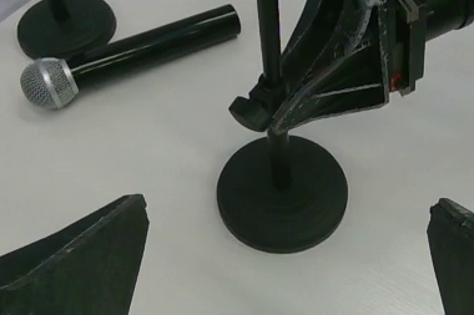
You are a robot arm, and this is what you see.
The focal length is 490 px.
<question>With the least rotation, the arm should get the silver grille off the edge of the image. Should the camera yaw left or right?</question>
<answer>Right.</answer>
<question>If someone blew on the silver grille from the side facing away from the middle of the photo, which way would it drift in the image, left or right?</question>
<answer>Right.</answer>
